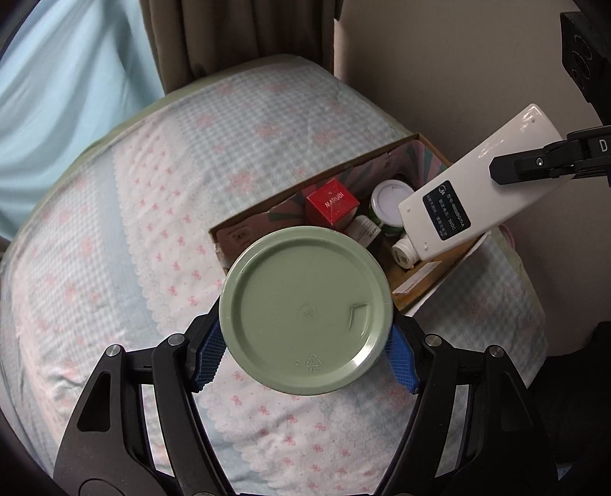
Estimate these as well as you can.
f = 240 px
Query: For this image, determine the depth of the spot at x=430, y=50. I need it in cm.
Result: about 39.0 cm
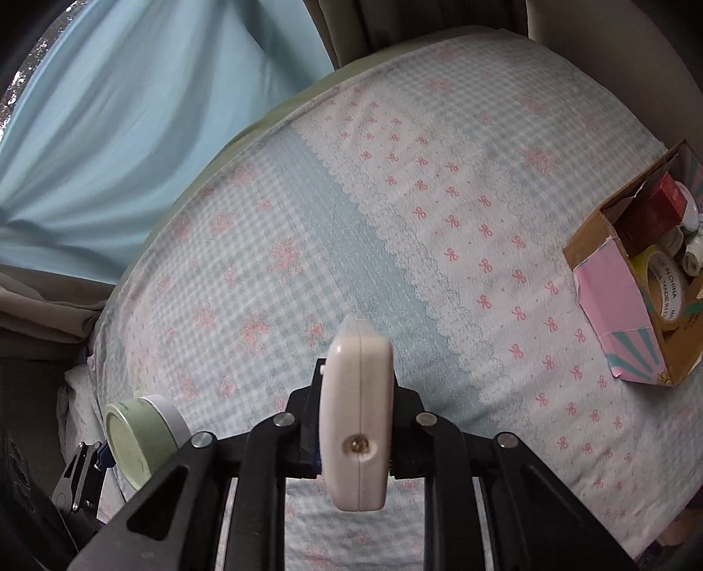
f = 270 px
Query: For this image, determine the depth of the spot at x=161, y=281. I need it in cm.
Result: about 44.3 cm
